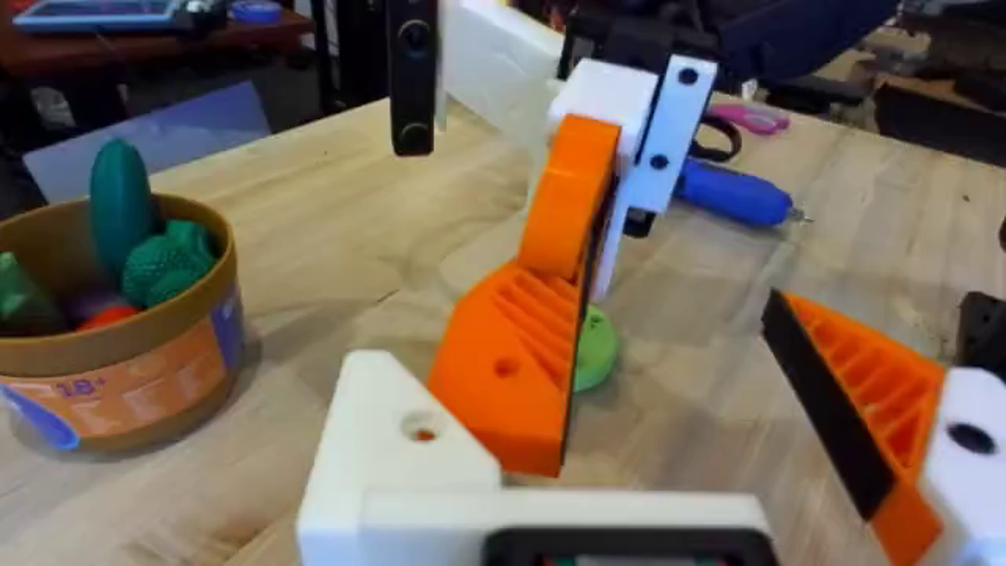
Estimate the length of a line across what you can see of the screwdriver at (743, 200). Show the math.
Actual size ≈ 4.4 cm
Endpoints: (737, 220), (752, 177)
Apparent size = √((752 - 737)² + (220 - 177)²) = 46 px
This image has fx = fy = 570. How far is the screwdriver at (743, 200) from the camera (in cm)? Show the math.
Distance from the camera = focal length × actual size / apparent size = 570 × 4.4 / 46 = 54.5 cm
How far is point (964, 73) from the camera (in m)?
1.424
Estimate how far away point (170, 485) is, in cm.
31.0
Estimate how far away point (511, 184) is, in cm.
62.2
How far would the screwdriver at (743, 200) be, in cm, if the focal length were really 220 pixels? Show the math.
Distance from the camera = focal length × actual size / apparent size = 220 × 4.4 / 46 = 21.0 cm
